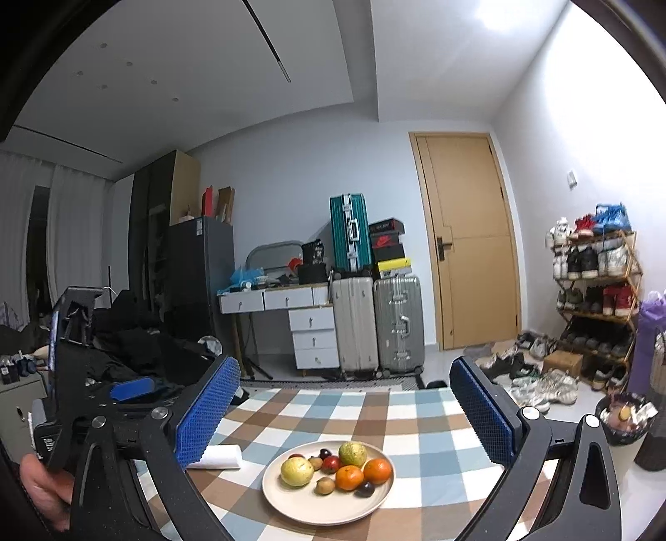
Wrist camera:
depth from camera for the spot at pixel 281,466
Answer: I'd estimate 307 mm.
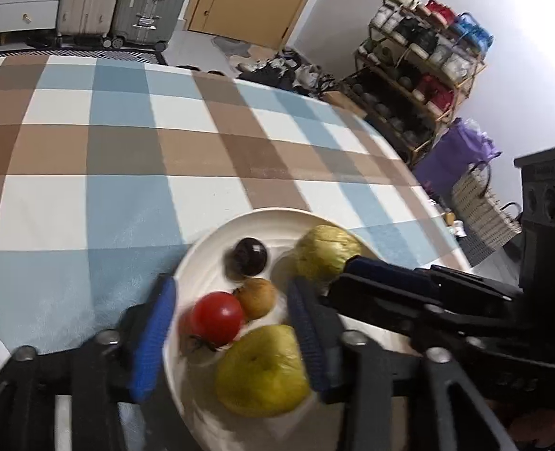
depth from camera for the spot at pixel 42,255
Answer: I'd estimate 134 mm.
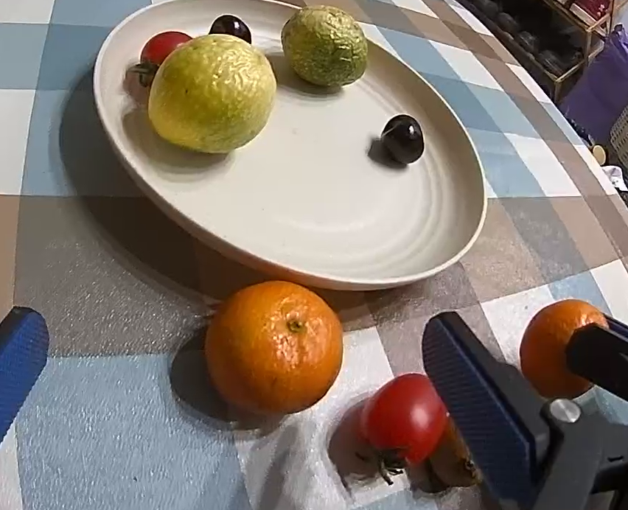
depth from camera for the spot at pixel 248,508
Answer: I'd estimate 124 mm.
